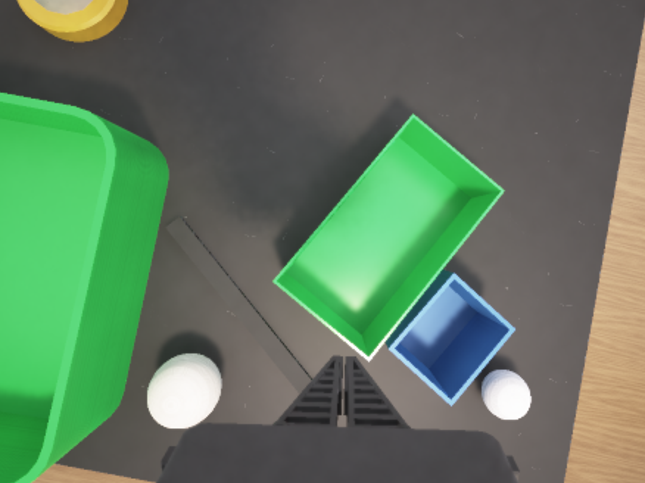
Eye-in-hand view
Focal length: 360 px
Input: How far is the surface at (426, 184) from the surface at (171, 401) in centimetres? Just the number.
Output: 28.1
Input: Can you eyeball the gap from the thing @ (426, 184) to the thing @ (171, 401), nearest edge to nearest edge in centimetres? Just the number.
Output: 9.3
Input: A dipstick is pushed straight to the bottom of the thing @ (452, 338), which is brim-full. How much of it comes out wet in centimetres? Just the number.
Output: 6.3
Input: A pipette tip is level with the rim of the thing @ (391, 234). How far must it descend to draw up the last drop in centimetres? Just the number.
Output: 6.2
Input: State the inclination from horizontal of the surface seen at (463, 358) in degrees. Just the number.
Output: 90
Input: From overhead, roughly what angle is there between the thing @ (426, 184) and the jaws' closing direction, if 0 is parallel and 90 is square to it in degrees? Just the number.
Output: 52
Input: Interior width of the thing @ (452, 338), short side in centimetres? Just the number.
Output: 5.9
